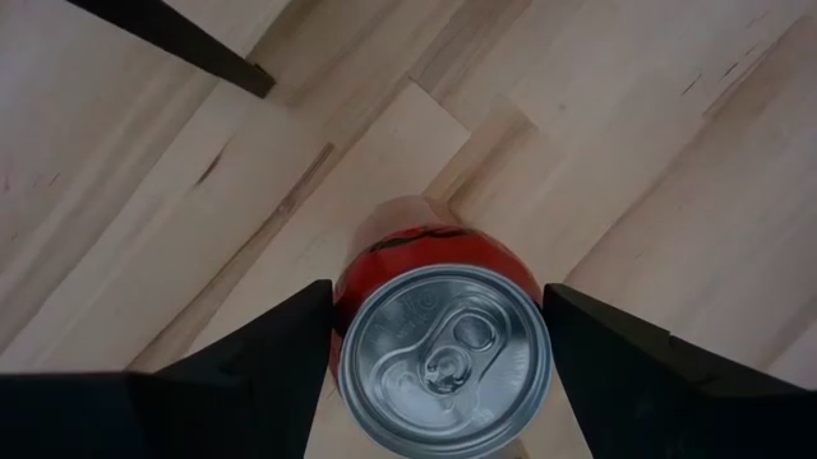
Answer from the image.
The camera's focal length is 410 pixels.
Question: Figure out the three-component gripper-frame offset to the silver can at (443, 375). Answer in millimetres. Use signs: + is right and up and forward.
Answer: [-2, -11, -15]

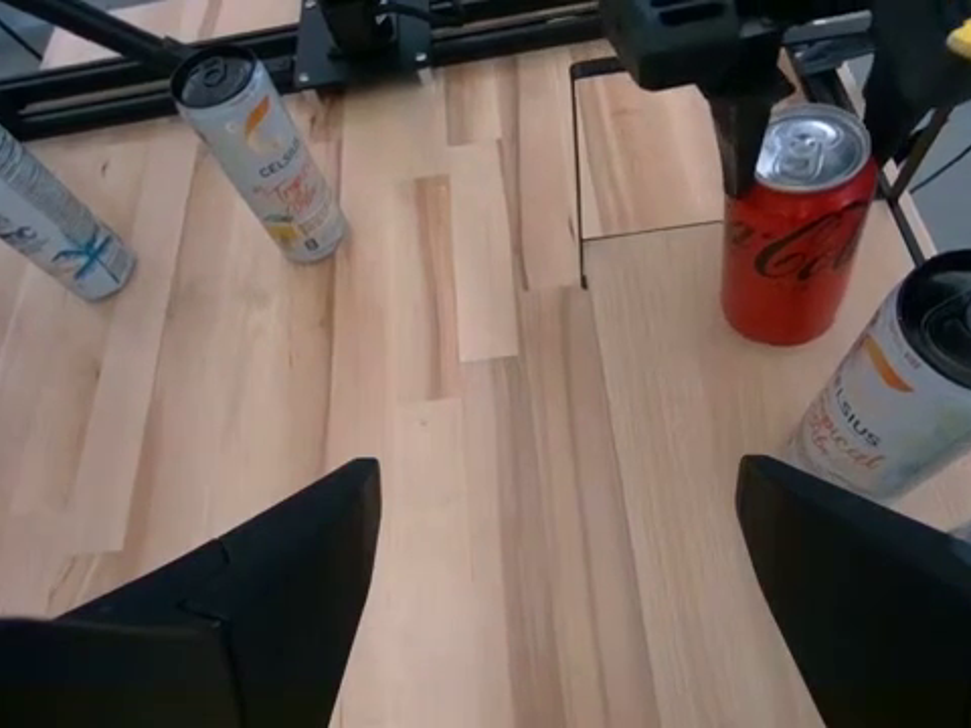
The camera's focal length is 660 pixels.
Question: Figure out the three-component gripper-frame offset to the red cola can at (796, 221). Answer in millimetres. Positive means right and up and forward.
Answer: [118, 13, 200]

